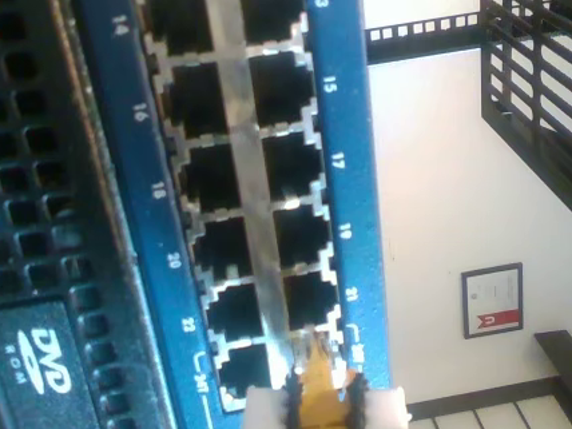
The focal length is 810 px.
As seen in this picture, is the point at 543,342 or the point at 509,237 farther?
the point at 543,342

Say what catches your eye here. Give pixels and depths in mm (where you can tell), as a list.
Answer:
- cable [325,428]
- blue switch [111,112]: 132 mm

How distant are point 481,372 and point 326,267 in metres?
4.72

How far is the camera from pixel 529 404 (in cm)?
420.4

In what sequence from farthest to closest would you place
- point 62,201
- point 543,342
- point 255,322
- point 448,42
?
1. point 543,342
2. point 448,42
3. point 255,322
4. point 62,201

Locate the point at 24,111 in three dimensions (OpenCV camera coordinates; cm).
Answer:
(-3.7, -1.5, 12.1)

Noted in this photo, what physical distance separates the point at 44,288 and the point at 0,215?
0.046ft

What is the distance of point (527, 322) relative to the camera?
455.1 centimetres

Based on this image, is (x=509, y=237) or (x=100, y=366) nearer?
(x=100, y=366)

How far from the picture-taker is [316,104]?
13.6 centimetres

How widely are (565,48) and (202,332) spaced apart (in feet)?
1.13

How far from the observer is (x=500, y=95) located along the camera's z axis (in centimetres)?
57.8

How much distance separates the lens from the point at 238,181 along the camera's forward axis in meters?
0.14

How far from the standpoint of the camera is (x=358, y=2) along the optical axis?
129 millimetres

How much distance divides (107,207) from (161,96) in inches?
0.78

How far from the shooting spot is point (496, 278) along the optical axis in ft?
14.36

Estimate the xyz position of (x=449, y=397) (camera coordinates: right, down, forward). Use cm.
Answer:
(91.0, 101.9, 447.6)

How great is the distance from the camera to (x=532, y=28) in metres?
0.48
